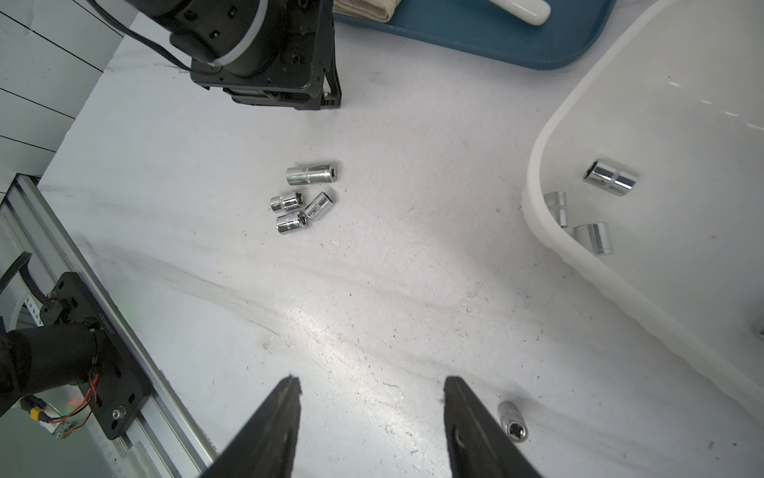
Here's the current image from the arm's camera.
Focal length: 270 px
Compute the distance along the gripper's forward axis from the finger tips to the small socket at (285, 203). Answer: About 0.187 metres, forward only.
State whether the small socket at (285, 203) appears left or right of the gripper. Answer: Hmm, left.
